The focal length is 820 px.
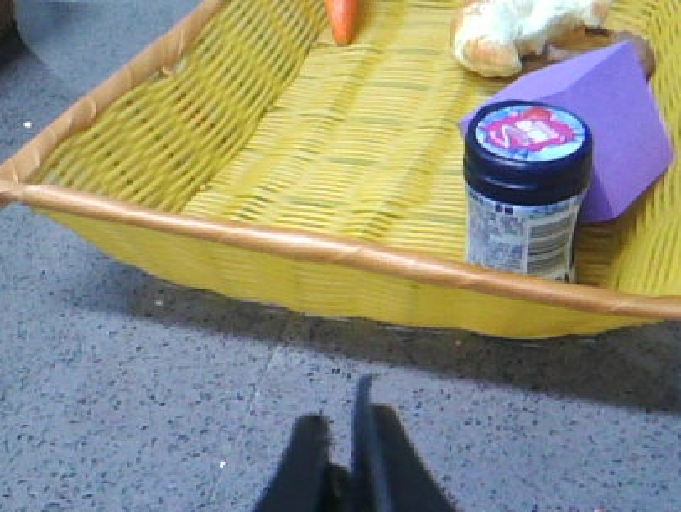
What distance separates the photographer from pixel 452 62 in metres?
0.538

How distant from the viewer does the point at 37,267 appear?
1.327ft

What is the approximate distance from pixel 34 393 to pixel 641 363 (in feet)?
0.810

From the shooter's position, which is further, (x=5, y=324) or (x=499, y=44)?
(x=499, y=44)

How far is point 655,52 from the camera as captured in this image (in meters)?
0.500

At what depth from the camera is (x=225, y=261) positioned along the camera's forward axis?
12.89 inches

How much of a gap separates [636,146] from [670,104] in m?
0.080

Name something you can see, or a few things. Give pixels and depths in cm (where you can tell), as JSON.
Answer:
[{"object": "dark-lidded jar", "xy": [525, 195], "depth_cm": 30.4}, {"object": "purple block", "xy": [603, 118]}, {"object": "yellow basket", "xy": [353, 242], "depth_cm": 29.8}]

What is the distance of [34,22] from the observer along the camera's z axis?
2.166 feet

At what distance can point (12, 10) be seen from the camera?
2.058 ft

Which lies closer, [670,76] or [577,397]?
[577,397]

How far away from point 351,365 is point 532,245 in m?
0.088

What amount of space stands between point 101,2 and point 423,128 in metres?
0.349

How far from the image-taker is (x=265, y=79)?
514mm

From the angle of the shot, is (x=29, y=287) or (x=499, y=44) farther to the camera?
(x=499, y=44)

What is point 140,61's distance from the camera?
0.439 meters

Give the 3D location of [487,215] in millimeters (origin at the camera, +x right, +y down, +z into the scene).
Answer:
(56, -16, 318)

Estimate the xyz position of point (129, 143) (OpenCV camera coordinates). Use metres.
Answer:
(-0.104, -0.055, 0.407)
